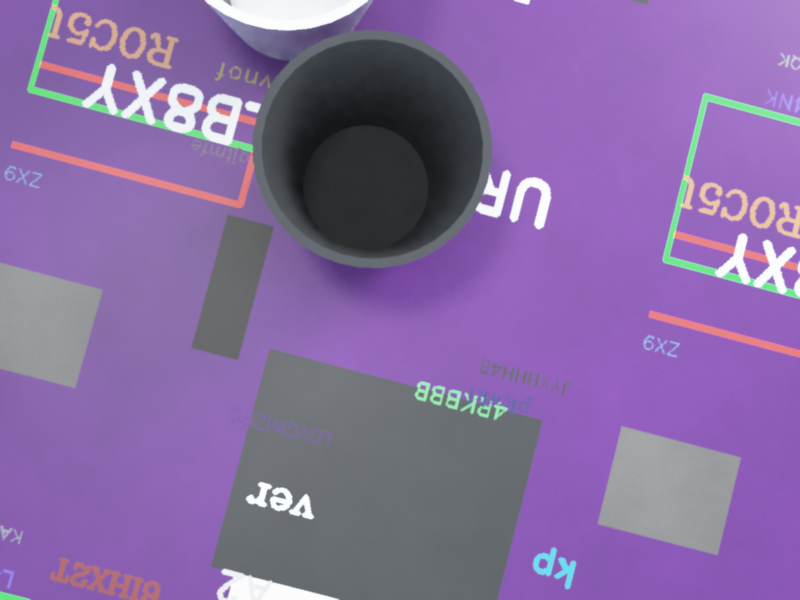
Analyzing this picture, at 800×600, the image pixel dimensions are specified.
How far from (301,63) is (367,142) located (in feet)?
0.285

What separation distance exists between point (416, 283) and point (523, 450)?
0.247 feet

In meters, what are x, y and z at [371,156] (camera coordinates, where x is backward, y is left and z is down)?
(-0.505, 0.011, -0.055)

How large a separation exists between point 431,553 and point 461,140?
0.158m

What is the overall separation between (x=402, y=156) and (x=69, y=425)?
161mm

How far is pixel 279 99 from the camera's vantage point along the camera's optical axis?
427 millimetres

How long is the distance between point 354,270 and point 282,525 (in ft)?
0.327

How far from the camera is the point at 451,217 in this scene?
1.431ft

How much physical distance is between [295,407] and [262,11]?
0.496 feet

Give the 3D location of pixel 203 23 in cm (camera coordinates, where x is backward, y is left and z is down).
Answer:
(-50.9, 7.5, -10.6)

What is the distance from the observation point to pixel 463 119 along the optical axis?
1.441 feet

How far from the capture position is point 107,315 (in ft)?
1.641

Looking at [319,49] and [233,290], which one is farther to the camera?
[233,290]

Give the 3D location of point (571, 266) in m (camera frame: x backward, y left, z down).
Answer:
(-0.511, -0.066, -0.013)

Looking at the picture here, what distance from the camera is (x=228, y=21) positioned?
17.58 inches

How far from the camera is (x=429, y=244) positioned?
421 millimetres

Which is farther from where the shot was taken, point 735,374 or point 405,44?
point 735,374

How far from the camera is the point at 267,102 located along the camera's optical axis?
1.380ft

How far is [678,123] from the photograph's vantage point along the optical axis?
1.694 ft

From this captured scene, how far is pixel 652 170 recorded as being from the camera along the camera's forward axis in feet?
1.688
